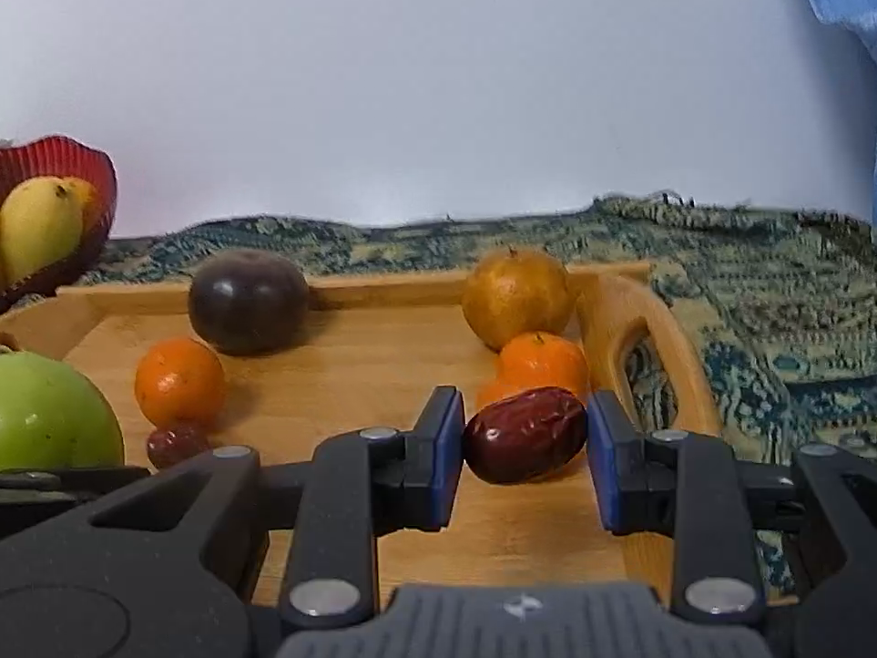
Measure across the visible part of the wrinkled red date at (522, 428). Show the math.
Actual span ≈ 1.7 cm
Endpoints: (511, 396), (539, 475)
Span in pixels = sqrt((539 - 511)^2 + (475 - 396)^2) = 84 px
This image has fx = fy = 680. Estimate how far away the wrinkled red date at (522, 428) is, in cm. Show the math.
Depth = focal length * actual span / span in pixels = 680 * 1.7 / 84 = 13.8 cm
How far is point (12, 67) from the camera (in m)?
0.62
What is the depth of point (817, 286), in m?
0.41
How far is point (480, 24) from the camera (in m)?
0.64
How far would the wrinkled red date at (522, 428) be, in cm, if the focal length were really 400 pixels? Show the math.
Depth = focal length * actual span / span in pixels = 400 * 1.7 / 84 = 8.1 cm
